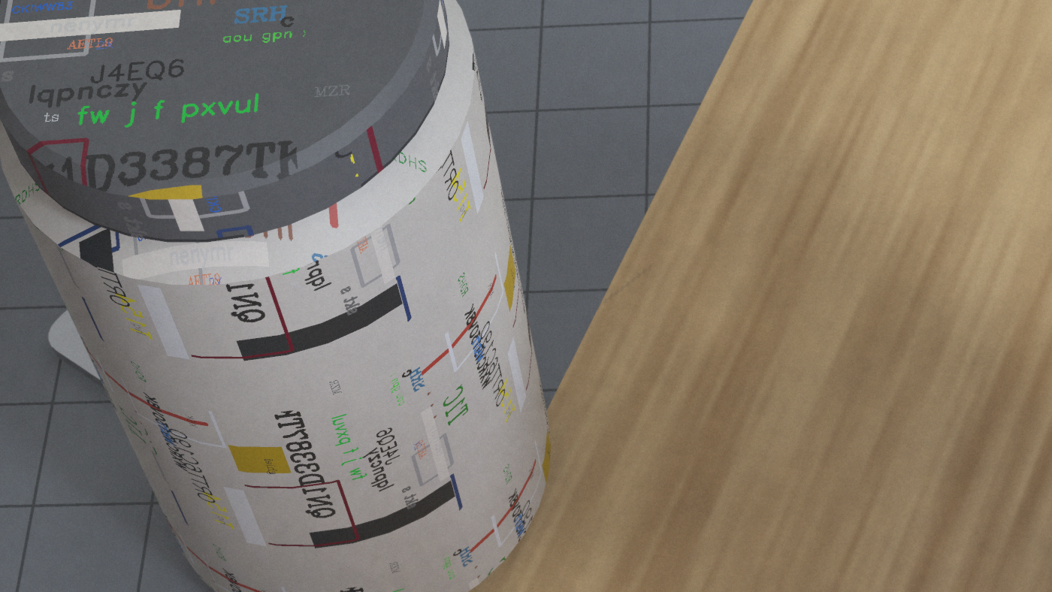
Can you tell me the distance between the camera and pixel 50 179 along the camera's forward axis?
0.376m

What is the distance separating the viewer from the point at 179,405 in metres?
0.412

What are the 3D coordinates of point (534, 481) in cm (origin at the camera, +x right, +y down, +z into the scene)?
(0.2, 3.7, 47.9)

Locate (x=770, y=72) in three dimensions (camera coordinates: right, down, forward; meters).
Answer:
(0.057, -0.052, 0.554)

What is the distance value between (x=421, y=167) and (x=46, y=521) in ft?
0.535

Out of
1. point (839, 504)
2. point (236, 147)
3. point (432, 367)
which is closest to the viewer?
point (236, 147)

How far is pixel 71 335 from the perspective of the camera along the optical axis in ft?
1.737

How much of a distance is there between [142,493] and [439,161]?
0.499ft

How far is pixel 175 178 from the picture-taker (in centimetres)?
36.6

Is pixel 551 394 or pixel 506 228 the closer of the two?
pixel 506 228

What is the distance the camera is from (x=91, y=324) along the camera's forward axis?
0.407 meters

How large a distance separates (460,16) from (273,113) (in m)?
0.048

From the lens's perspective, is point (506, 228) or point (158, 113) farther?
point (506, 228)

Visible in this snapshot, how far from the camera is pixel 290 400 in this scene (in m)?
0.406

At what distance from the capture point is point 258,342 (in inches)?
15.42

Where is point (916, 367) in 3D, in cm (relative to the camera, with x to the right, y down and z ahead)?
(8.2, 1.5, 50.3)

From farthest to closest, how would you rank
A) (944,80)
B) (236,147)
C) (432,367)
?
(944,80)
(432,367)
(236,147)

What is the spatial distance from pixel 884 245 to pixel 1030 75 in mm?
59

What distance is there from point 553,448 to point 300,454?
93mm

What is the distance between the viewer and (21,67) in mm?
383

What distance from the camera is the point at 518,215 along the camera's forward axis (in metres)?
0.539

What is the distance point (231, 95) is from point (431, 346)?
0.209 ft

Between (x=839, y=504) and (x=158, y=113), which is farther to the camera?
(x=839, y=504)
